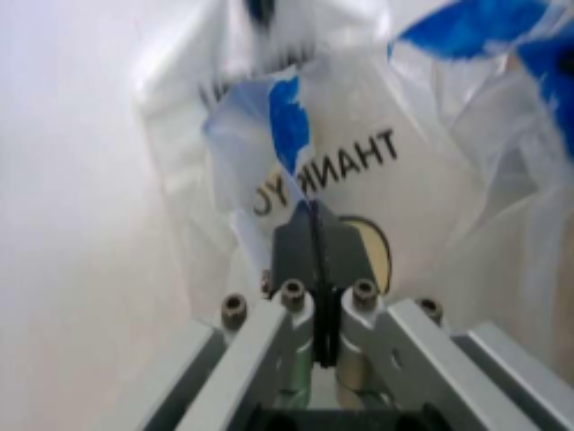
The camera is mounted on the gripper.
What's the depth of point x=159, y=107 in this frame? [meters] I'd say 0.302 m.
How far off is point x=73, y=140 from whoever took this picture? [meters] I'd say 0.289 m.
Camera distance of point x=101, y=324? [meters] I'd say 0.368 m.
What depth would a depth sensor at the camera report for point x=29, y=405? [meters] Estimated at 0.373 m.
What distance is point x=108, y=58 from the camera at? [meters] Maybe 0.276 m.
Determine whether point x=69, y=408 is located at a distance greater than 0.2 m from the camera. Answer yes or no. yes
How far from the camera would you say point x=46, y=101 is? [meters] I'd estimate 0.267 m.
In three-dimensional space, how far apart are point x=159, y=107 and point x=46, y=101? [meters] Estimated: 0.097 m.
